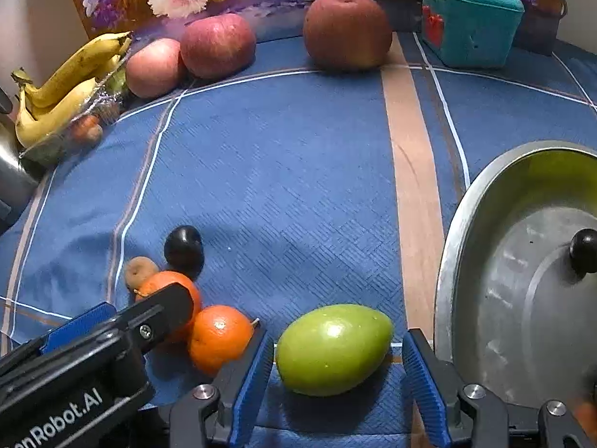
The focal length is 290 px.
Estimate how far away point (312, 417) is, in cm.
13.3
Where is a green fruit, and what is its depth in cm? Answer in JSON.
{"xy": [332, 349], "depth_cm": 11.5}
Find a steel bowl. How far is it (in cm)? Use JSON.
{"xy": [524, 327], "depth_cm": 13.9}
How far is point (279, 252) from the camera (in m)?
0.163
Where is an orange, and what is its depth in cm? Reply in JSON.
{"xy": [223, 332], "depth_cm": 12.5}
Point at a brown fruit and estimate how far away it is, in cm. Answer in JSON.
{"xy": [348, 33], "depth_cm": 17.9}
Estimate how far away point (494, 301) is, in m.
0.145
